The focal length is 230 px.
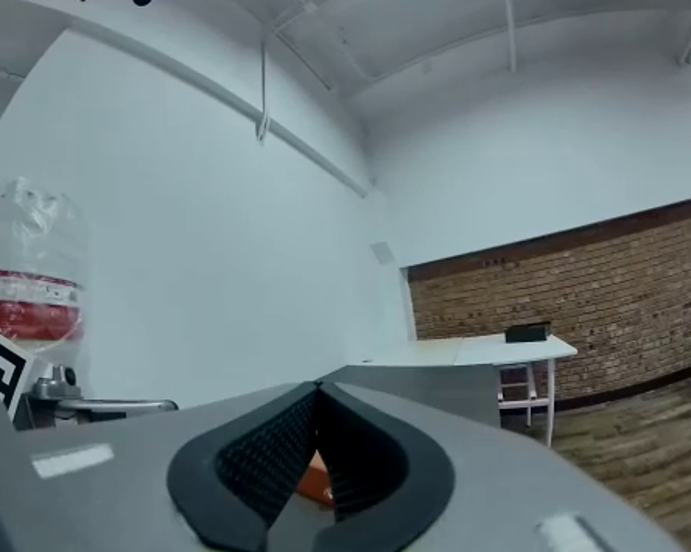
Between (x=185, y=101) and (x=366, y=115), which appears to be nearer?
(x=185, y=101)

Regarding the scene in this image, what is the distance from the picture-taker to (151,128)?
22.81 inches

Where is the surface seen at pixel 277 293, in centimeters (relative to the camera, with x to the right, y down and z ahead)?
(-29.4, 7.5, 99.7)

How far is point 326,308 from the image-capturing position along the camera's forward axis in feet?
4.16

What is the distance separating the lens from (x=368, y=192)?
2005mm

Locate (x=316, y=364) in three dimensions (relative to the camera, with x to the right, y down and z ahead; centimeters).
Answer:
(-13.9, 44.3, 112.7)

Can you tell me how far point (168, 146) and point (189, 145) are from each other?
0.293ft

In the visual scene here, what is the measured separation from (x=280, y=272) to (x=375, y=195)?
1.40 metres

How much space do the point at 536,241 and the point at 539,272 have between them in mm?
237

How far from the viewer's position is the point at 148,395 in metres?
0.50

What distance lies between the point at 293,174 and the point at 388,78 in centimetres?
143.5

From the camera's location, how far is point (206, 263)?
0.73 m

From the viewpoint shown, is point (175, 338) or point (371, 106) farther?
point (371, 106)

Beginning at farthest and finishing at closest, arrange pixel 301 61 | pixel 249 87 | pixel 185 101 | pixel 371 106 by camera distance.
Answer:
pixel 371 106
pixel 301 61
pixel 249 87
pixel 185 101

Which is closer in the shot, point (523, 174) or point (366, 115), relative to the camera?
point (523, 174)

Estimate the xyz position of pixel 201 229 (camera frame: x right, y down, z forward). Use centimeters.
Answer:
(-50.8, -16.6, 73.6)

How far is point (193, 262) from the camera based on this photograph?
2.283ft

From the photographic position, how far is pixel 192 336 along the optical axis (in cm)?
65.1

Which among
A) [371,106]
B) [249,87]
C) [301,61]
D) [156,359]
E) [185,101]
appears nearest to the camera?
[156,359]

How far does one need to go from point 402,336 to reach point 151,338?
170.2cm

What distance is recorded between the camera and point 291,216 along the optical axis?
1.16m

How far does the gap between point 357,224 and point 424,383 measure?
1247mm

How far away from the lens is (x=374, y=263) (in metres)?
1.91
